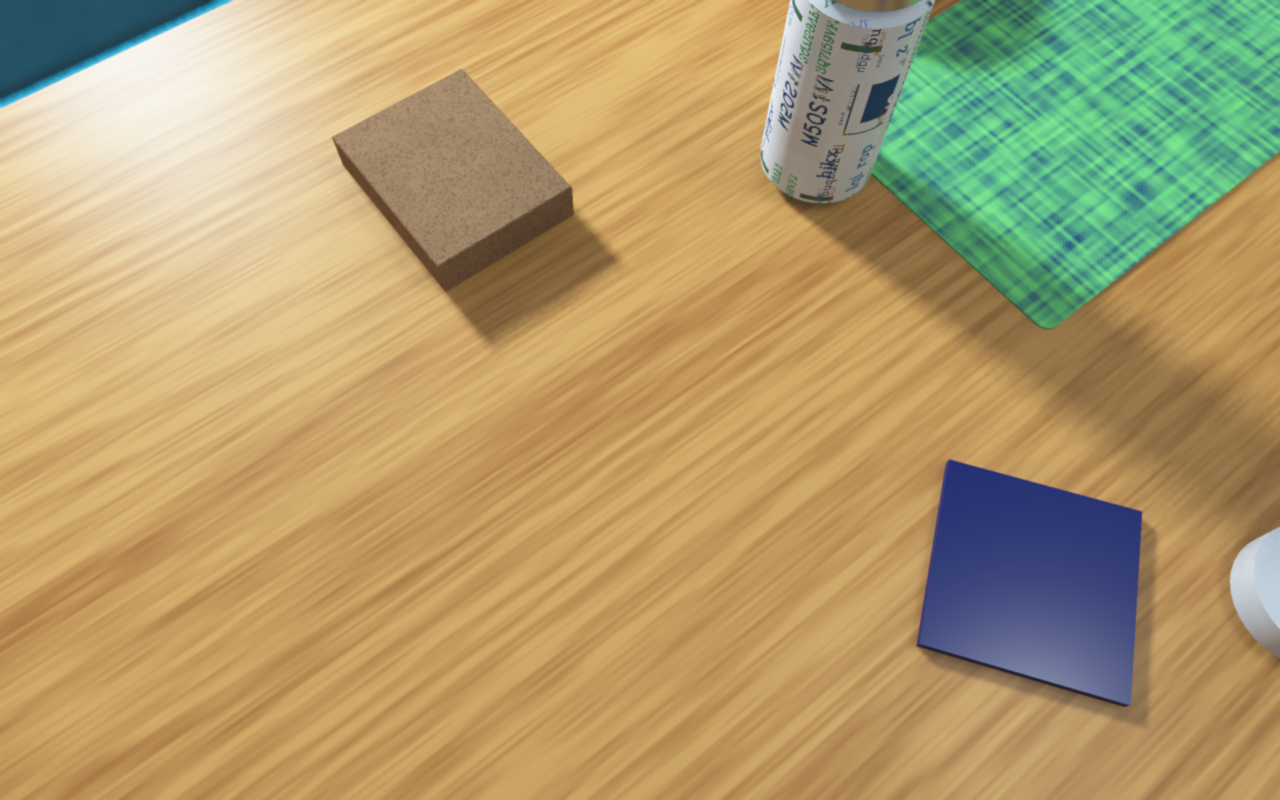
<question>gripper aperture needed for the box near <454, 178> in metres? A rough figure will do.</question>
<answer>0.09 m</answer>
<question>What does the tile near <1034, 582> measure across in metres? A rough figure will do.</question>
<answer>0.10 m</answer>
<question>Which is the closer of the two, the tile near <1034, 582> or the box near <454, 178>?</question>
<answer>the tile</answer>
